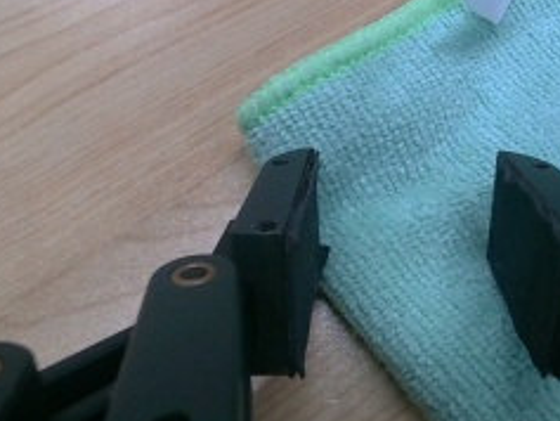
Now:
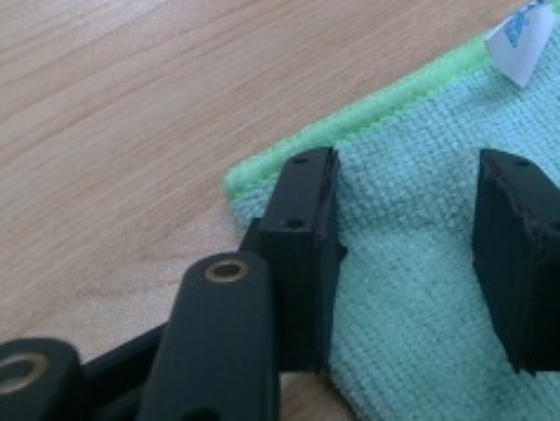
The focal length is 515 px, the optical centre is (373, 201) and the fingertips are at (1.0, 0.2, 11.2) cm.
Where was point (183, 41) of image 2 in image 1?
[205, 4]
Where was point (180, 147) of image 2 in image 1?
[208, 105]
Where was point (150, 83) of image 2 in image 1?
[176, 44]
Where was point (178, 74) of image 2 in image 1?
[203, 35]
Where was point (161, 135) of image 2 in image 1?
[189, 93]
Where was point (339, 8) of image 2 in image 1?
out of view
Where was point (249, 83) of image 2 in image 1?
[271, 46]
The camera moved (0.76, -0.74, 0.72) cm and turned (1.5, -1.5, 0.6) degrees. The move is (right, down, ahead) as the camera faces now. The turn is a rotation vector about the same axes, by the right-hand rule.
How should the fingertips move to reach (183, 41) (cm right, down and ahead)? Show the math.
Match in image 1: (205, 4)
Lens distortion: small
Corrected for the turn = (205, 4) rotated by (-1.5, 1.5, -0.6) degrees = (219, 22)
Parallax in x = 219 − 183 = 36 px
Pixels from centre = 219 − 373 = -154 px
Depth = (focal length × move right − pixels from centre × move ahead) ÷ parallax = (515 × 0.76 − (-154) × 0.72) ÷ 36 = (391.4 − (-110.88)) ÷ 36 = 502.28 ÷ 36 = 14.0 cm
Right of the camera = (x − centre x) × depth ÷ focal length = (183 − 373) × 14.0 ÷ 515 = -5.2 cm
Down from the camera = (y − centre y) × depth ÷ focal length = (41 − 201) × 14.0 ÷ 515 = -4.3 cm
From the fingertips = (right, down, depth) − fingertips = (-5.2, -4.3, 14.0) − (1.0, 0.2, 11.2) = (-6.2, -4.5, 2.8) cm
Between the fingers? no
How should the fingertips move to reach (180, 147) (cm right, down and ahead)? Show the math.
Match in image 1: (208, 105)
Lens distortion: small
Corrected for the turn = (208, 105) rotated by (-1.5, 1.5, -0.6) degrees = (223, 121)
Parallax in x = 223 − 180 = 43 px
Pixels from centre = 223 − 373 = -150 px
Depth = (focal length × move right − pixels from centre × move ahead) ÷ parallax = (515 × 0.76 − (-150) × 0.72) ÷ 43 = (391.4 − (-108)) ÷ 43 = 499.4 ÷ 43 = 11.6 cm
Right of the camera = (x − centre x) × depth ÷ focal length = (180 − 373) × 11.6 ÷ 515 = -4.3 cm
Down from the camera = (y − centre y) × depth ÷ focal length = (147 − 201) × 11.6 ÷ 515 = -1.2 cm
From the fingertips = (right, down, depth) − fingertips = (-4.3, -1.2, 11.6) − (1.0, 0.2, 11.2) = (-5.3, -1.4, 0.4) cm
Between the fingers? no
